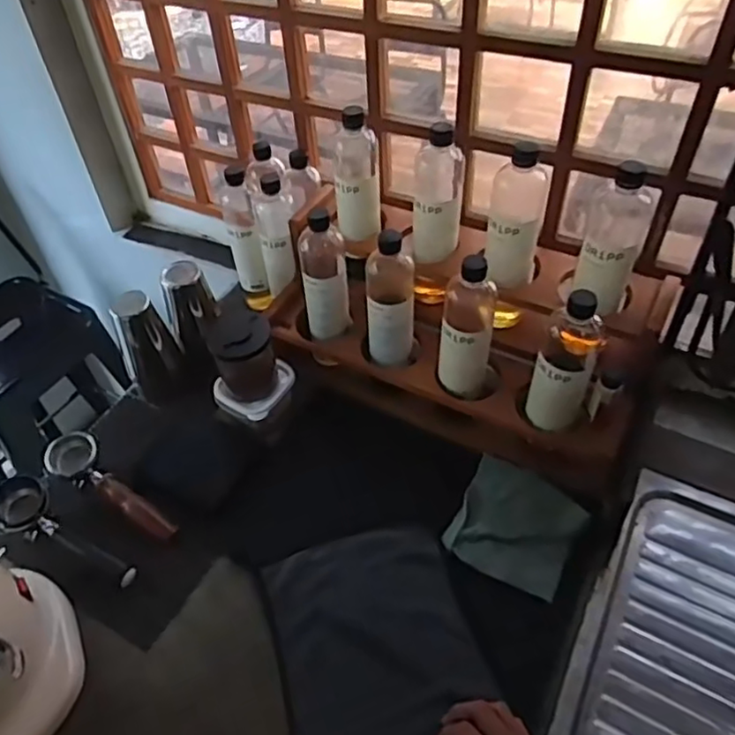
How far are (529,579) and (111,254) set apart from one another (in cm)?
110.7

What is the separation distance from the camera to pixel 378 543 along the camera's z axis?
2.742ft

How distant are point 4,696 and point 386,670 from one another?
42.4cm

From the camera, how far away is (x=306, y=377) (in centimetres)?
101.3

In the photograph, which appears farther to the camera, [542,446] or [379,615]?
[542,446]

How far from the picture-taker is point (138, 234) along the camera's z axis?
1317 mm

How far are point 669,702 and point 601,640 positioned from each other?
86mm

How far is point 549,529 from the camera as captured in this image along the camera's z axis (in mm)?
840

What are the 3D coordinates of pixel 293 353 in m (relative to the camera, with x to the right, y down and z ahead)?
(-0.120, -0.024, 0.999)

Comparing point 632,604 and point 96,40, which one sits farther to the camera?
point 96,40

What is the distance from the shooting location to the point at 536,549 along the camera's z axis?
826 millimetres

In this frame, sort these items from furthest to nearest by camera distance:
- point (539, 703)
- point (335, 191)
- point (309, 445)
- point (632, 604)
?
point (309, 445) → point (335, 191) → point (632, 604) → point (539, 703)

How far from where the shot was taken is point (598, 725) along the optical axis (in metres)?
0.733

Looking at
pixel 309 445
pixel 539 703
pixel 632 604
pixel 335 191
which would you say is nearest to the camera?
pixel 539 703

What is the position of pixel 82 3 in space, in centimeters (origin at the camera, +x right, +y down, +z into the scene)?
(-49.2, -62.8, 101.6)

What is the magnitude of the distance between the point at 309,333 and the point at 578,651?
554mm

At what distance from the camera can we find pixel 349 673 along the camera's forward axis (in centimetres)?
76.0

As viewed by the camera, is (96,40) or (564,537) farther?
(96,40)

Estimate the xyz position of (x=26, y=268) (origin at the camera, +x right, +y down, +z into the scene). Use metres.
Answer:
(-0.809, -0.235, 1.424)

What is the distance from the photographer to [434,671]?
757mm

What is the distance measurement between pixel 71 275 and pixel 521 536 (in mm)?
1326

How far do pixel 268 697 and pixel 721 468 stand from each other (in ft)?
2.207

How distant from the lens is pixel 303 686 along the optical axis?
2.455 feet
